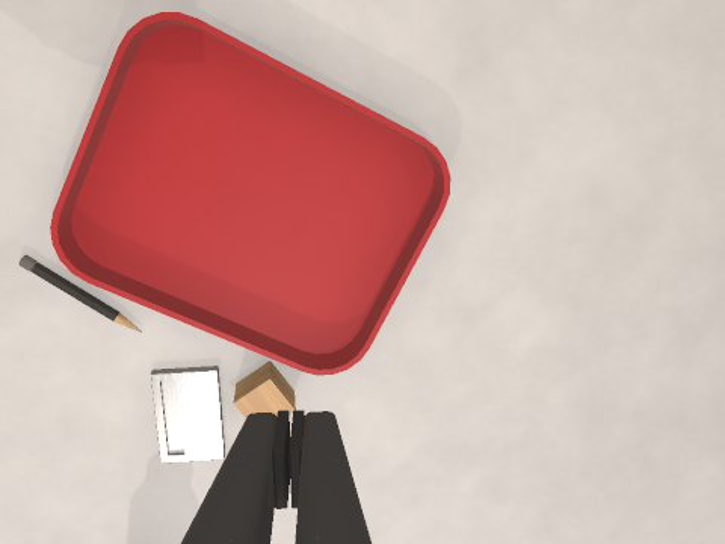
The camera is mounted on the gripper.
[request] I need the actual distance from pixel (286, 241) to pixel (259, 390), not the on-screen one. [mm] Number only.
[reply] 112
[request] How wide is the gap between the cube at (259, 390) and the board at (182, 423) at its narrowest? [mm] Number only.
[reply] 13
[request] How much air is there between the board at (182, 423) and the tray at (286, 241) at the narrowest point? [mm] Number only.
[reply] 35
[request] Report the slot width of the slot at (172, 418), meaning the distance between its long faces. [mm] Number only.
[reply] 13
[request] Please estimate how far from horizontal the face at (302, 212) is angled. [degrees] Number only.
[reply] 0
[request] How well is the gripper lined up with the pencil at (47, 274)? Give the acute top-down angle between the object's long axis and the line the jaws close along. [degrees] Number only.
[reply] 38
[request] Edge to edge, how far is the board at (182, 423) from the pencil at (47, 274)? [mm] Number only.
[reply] 33
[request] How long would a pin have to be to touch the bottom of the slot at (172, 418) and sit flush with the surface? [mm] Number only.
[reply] 4
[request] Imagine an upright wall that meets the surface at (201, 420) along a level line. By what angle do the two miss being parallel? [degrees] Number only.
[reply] 90
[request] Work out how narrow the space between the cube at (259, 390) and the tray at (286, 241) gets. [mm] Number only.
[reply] 14
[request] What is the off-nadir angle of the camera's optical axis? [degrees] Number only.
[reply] 18
